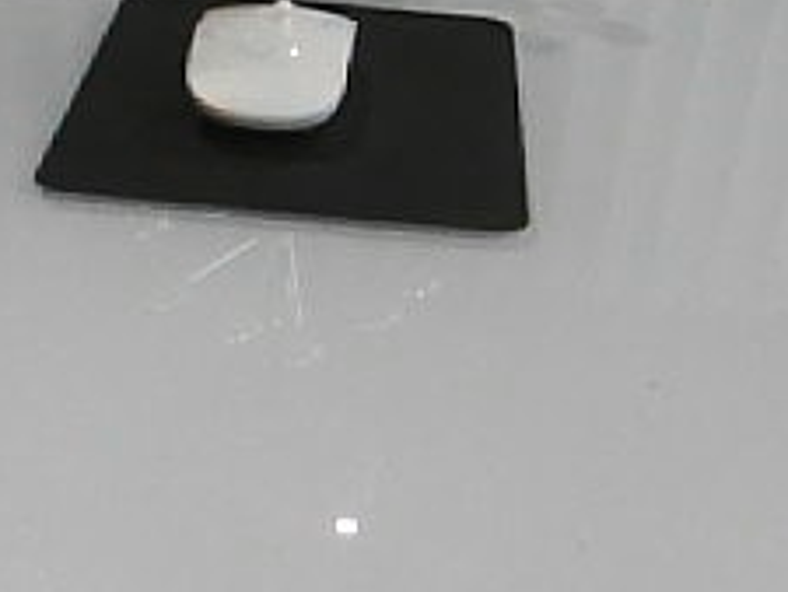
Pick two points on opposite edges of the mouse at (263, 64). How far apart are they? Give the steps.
Real size ≈ 5.6 cm
Endpoints: (192, 50), (343, 80)
Size in pixels = √((343 - 192)² + (80 - 50)²) = 154 px
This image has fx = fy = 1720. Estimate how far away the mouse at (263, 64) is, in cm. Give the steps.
Distance from the camera = focal length × real size / size in pixels = 1720 × 5.6 / 154 = 62.5 cm
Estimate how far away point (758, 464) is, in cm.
45.1
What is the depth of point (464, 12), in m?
0.740
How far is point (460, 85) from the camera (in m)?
0.661
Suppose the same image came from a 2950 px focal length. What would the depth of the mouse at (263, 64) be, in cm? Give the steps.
Distance from the camera = focal length × real size / size in pixels = 2950 × 5.6 / 154 = 107.3 cm
